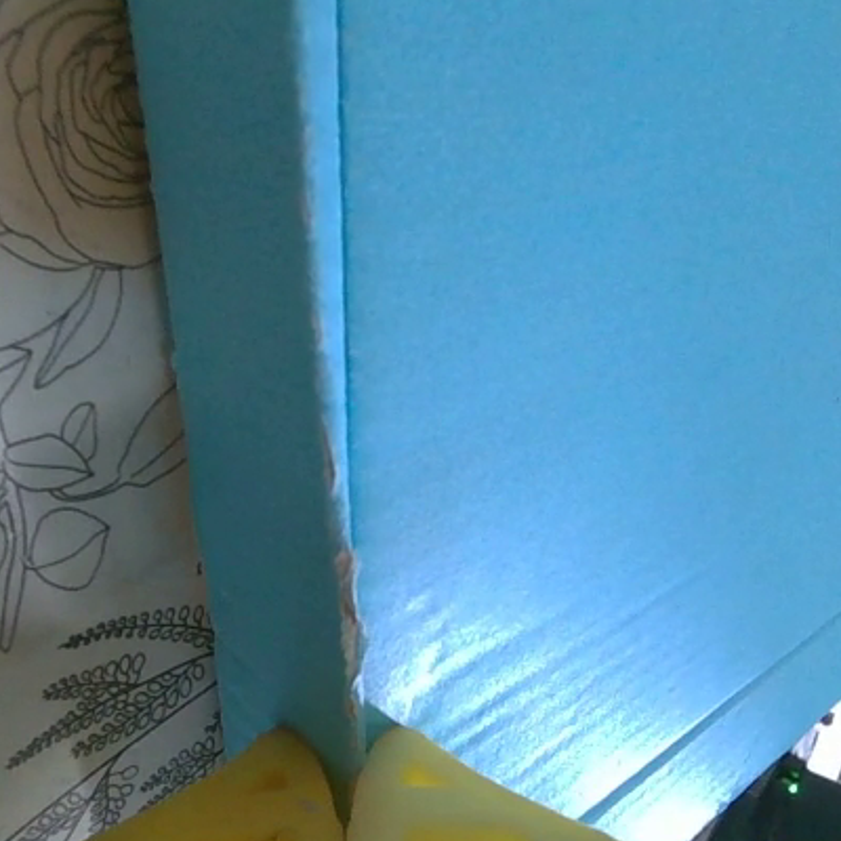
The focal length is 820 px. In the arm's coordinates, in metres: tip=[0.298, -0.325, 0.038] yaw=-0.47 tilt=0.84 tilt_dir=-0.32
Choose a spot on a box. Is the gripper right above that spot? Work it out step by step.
Box: at (640, 335)
Spot straight below the gripper: (254, 728)
Gap right in the image ≈ 0.056 m
Gap up in the image ≈ 0.044 m
Image right, in the arm's axes = (cos(yaw), sin(yaw)) = (cos(-0.47), sin(-0.47)) = (0.892, -0.453)
Image up, in the arm's axes = (-sin(yaw), cos(yaw)) = (0.453, 0.892)
Move = gap right × image right + gap up × image up = 0.056 × (0.892, -0.453) + 0.044 × (0.453, 0.892) = (0.070, 0.014) m
Target = tip + move = (0.298, -0.325) + (0.070, 0.014) = (0.368, -0.311) m
Length of the move = √(0.070² + 0.014²) = 0.071 m
Lined up (within 0.02 m)? 0.071 ≥ 0.02, so no
